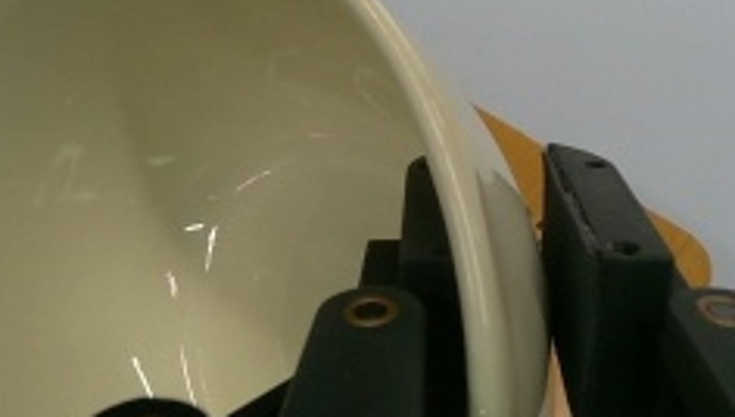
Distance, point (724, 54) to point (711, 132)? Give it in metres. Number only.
0.037
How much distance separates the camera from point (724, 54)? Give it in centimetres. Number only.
22.2
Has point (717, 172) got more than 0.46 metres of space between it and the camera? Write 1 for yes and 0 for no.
0
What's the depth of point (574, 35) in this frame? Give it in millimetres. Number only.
234
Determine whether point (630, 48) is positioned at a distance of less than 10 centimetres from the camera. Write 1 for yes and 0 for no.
0
